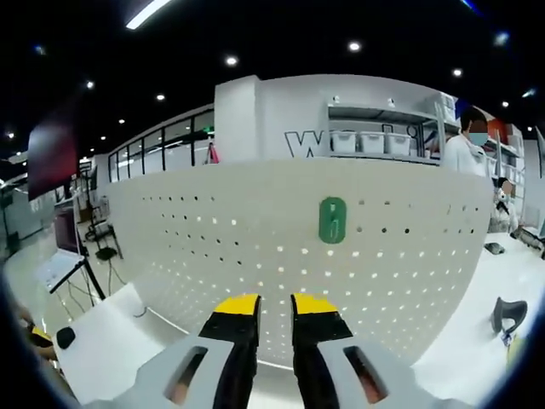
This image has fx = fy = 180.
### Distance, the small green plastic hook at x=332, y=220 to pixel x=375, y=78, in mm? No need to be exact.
3017 mm.

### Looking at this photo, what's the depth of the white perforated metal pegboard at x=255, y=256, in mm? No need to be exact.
198 mm.

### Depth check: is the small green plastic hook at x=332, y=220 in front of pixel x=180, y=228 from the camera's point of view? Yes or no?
Yes.

